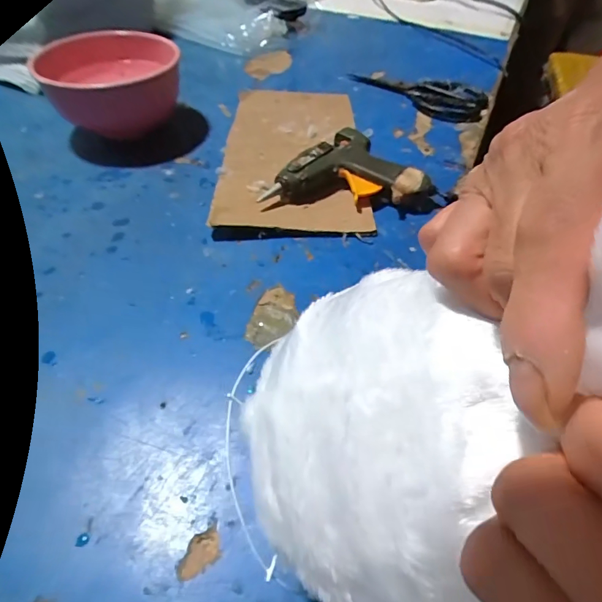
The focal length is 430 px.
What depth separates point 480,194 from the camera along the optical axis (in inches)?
5.47

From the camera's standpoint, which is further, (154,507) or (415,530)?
(154,507)

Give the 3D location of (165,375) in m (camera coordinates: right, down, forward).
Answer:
(-0.090, 0.049, 0.287)

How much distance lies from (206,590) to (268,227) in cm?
26.5

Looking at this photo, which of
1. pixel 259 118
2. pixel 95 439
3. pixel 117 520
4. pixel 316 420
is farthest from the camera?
pixel 259 118

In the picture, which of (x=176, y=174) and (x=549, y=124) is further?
(x=176, y=174)

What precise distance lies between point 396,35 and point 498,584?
32.27 inches

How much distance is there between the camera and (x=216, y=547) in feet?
0.723

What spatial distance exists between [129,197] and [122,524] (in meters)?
0.298

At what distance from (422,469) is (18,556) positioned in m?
0.216

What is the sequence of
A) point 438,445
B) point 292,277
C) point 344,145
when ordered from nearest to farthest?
point 438,445, point 292,277, point 344,145

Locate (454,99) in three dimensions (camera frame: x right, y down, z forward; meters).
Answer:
(0.199, -0.261, 0.558)

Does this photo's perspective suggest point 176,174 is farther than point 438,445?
Yes

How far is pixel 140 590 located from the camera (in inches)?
8.21

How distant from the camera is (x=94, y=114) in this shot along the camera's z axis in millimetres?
444

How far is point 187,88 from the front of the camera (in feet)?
1.922

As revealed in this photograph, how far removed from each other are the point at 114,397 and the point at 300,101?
43.2 centimetres

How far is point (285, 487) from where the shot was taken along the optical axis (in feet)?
0.461

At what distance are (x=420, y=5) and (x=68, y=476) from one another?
36.81 inches

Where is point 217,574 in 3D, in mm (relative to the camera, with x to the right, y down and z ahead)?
(-41, 134, 212)

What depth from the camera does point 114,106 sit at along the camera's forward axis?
442 millimetres

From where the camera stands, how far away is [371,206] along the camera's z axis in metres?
0.404

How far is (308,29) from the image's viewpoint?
2.476 ft
